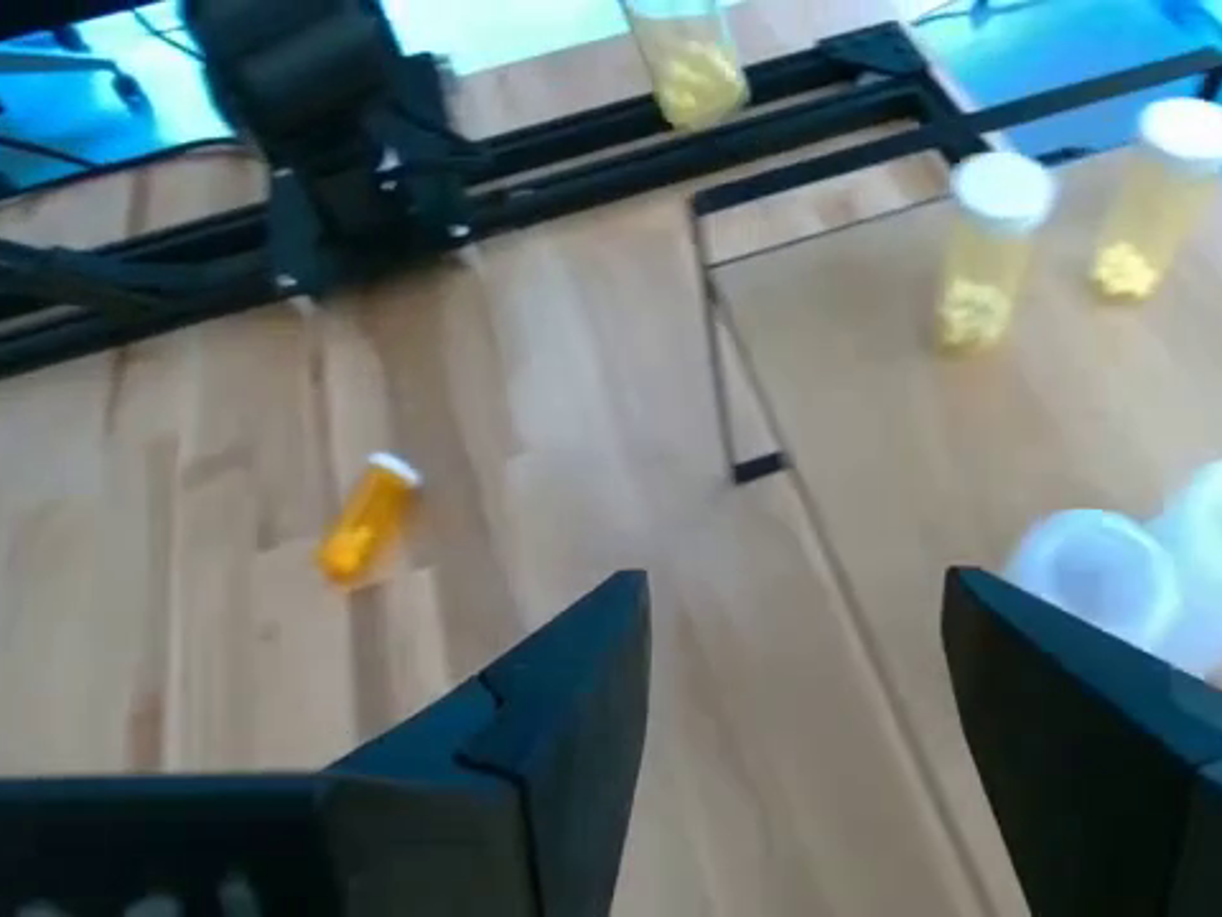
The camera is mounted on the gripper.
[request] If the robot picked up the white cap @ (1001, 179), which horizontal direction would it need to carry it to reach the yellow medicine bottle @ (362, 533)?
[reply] left
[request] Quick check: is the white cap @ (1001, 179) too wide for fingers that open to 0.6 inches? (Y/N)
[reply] Y
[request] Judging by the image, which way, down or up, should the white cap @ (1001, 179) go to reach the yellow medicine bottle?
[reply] down
